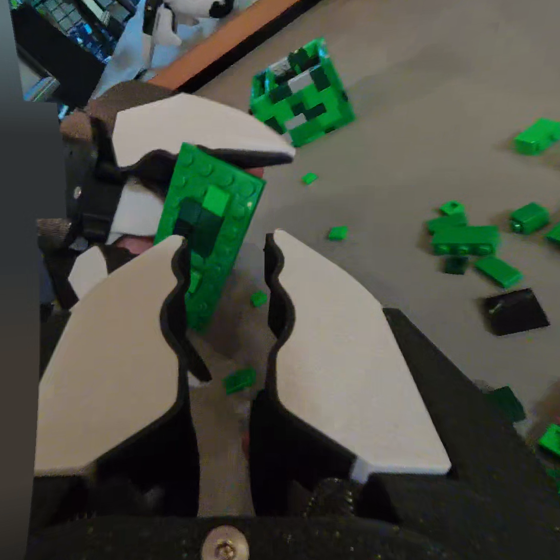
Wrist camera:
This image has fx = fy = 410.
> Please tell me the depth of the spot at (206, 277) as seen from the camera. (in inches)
5.8 inches
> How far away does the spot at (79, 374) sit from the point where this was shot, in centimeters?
7.4 centimeters
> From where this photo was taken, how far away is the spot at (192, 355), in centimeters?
14.6 centimeters
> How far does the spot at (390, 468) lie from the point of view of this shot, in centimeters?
6.6 centimeters
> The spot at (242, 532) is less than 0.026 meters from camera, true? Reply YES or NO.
NO
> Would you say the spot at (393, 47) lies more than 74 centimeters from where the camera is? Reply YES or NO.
NO
